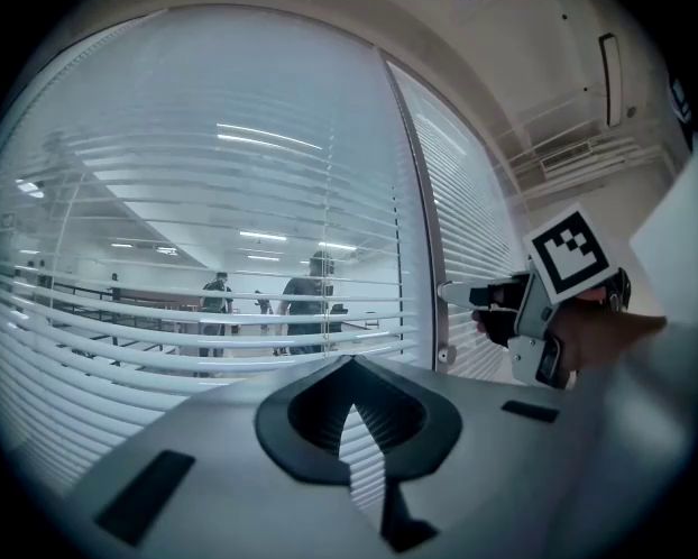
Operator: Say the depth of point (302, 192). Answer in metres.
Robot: Around 0.18 m
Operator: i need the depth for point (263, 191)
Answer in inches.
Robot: Around 6 in
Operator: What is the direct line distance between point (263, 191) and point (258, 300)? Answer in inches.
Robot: Around 5 in
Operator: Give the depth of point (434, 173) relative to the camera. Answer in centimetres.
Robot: Around 31 cm
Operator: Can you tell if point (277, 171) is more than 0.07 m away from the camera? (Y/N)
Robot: Y
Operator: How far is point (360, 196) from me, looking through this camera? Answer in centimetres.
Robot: Around 21 cm
